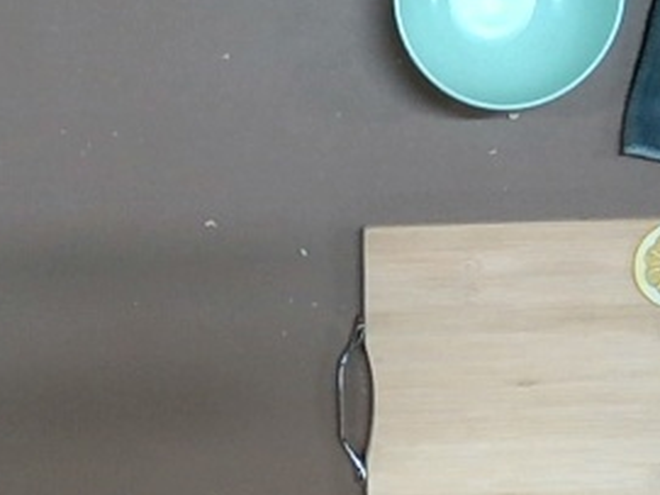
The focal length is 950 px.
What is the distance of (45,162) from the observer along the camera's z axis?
61.1cm

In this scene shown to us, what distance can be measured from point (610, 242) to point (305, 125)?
0.212 meters

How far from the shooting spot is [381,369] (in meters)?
0.630

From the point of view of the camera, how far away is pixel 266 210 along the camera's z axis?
0.619 m

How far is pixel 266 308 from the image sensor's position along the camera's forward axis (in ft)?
2.059

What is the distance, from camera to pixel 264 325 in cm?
62.9

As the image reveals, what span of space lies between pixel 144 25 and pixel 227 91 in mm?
67

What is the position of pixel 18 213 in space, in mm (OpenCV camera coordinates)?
(-207, -22, 615)

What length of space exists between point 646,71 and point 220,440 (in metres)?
0.367

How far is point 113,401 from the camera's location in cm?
63.4

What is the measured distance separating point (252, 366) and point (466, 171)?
0.191m

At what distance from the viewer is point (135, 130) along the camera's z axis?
23.99 inches

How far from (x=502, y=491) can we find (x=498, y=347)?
0.332ft

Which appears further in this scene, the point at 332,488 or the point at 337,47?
the point at 332,488

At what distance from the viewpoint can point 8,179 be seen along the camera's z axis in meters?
0.611

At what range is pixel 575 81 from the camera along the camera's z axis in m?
0.562

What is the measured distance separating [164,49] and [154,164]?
0.073 meters

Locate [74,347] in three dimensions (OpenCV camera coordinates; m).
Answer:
(-0.174, 0.068, 0.628)

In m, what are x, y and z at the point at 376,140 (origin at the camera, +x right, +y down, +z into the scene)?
(0.029, -0.069, 0.614)
